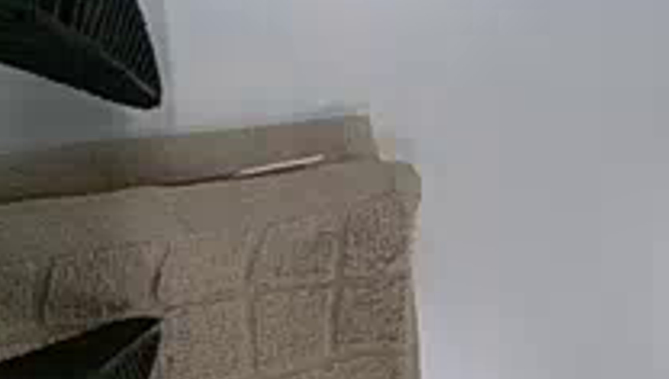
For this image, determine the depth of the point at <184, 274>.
Depth: 8.6 in.

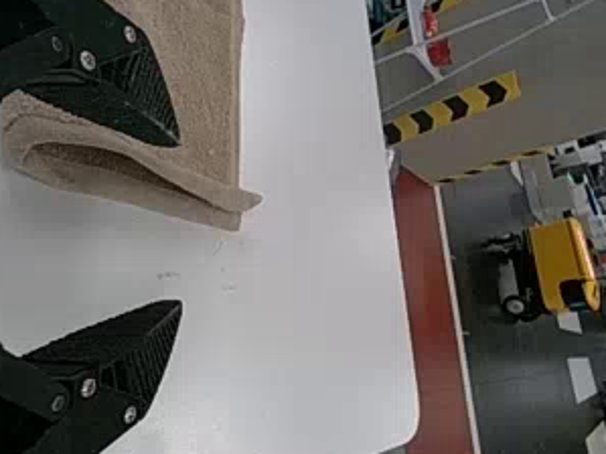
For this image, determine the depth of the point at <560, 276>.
Depth: 134.4 in.

